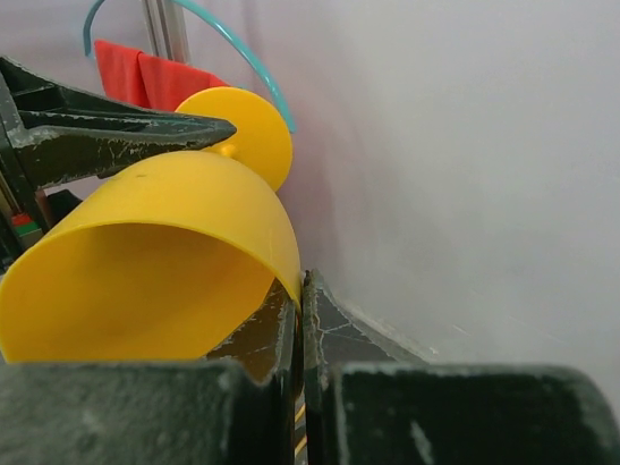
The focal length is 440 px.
> I'm trying to tell which is farther from the camera, the surface at (45,228) or the surface at (166,208).
the surface at (45,228)
> Pick the nearer of the surface at (310,107) and the surface at (540,89).
the surface at (540,89)
> Could you estimate how much farther the surface at (461,357) is from the camera than the surface at (577,152)?
213mm
> How far is the surface at (461,357) away from the surface at (166,208)?
568mm
> I'd like the distance from the camera to the surface at (40,273).
124mm
